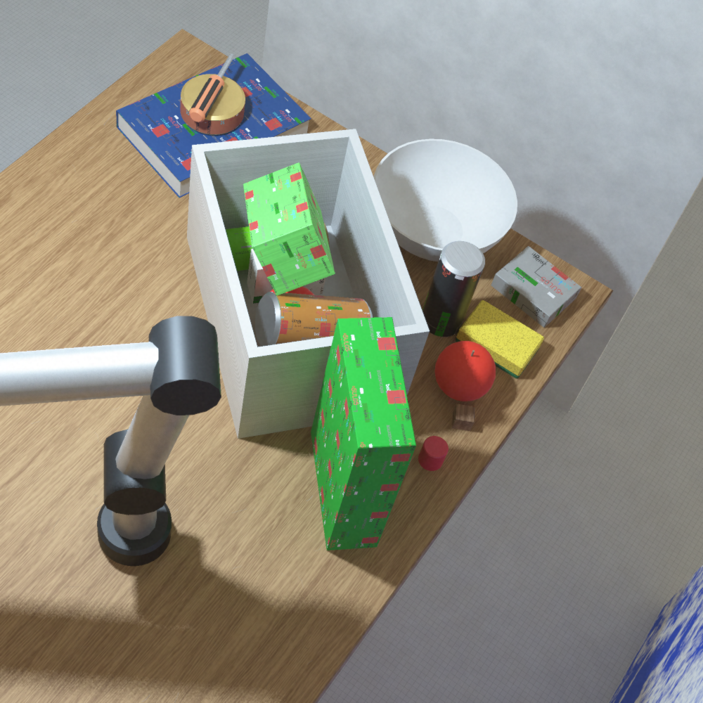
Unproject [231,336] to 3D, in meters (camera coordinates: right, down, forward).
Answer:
(-0.132, -0.017, 1.350)

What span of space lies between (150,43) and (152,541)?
1.616 metres

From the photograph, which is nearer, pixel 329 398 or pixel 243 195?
pixel 329 398

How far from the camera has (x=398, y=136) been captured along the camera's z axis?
202.6 cm

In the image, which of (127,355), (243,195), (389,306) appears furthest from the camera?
(243,195)

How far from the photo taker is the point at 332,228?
159.8cm

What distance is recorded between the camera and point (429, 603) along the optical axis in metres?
2.007

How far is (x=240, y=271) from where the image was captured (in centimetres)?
153.9

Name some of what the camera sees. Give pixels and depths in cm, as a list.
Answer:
- can (221, 111): 159.8 cm
- box (287, 229): 131.0 cm

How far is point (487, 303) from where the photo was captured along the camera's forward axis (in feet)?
5.042

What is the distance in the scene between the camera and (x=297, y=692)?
4.114 ft

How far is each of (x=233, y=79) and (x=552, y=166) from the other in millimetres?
516

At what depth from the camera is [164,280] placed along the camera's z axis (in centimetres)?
151.8

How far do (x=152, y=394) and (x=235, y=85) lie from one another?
71.5 cm

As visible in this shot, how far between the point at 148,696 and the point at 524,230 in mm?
1063

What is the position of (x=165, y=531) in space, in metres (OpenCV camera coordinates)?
(-0.197, 0.190, 1.294)

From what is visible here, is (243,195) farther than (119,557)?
Yes

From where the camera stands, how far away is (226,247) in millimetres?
1344
